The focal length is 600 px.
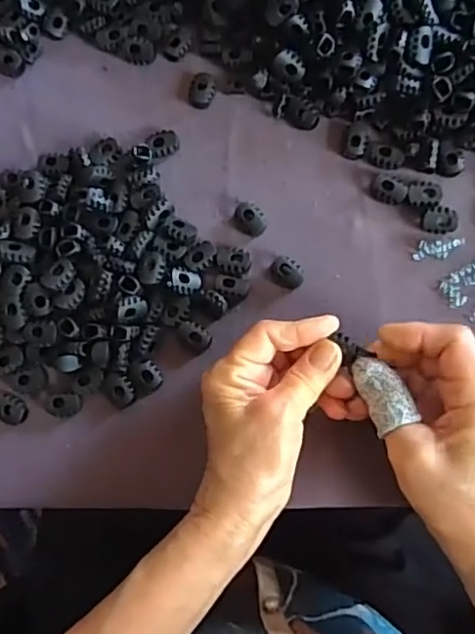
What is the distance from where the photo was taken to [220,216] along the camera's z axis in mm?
393

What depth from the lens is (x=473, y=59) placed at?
1.200 feet

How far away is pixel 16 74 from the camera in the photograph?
41.7 centimetres

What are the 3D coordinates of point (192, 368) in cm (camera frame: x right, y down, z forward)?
(-2.9, 3.3, 37.8)

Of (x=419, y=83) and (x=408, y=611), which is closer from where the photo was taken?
(x=419, y=83)

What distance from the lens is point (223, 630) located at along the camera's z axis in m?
0.358

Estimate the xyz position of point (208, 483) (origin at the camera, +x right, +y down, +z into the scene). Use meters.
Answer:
(-0.015, 0.086, 0.310)

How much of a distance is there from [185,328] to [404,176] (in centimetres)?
16.7

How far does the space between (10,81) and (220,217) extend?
0.178 metres

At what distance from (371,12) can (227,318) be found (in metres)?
0.208

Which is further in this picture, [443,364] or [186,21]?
[186,21]

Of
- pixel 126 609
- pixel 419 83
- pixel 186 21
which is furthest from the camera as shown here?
pixel 186 21

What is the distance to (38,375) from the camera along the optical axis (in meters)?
0.379

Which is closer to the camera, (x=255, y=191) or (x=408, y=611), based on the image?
(x=255, y=191)

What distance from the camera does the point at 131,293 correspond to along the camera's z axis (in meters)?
0.368

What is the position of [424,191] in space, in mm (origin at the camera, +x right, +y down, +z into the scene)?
(117, -78, 376)

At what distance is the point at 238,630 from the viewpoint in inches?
14.06

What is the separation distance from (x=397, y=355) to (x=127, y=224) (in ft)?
0.611

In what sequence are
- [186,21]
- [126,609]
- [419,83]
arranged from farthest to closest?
[186,21]
[419,83]
[126,609]

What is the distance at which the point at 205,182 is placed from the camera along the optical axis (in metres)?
0.399

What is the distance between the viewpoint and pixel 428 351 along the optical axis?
12.39 inches

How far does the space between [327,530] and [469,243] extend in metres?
0.241

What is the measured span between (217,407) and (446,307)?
158mm
